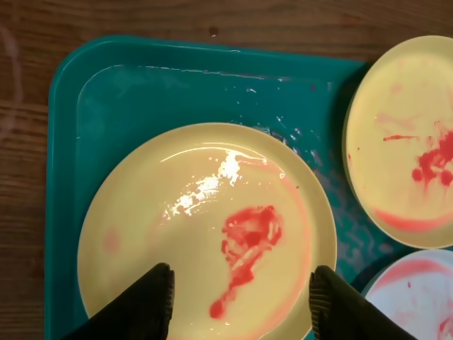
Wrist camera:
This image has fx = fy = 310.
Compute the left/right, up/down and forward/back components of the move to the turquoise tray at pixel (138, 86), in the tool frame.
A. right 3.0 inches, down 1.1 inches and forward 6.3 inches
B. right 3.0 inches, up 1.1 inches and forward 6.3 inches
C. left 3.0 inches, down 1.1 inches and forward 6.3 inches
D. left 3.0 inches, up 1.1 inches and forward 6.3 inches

D. left 3.0 inches, up 1.1 inches and forward 6.3 inches

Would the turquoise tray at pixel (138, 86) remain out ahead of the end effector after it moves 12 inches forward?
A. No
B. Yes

A. No

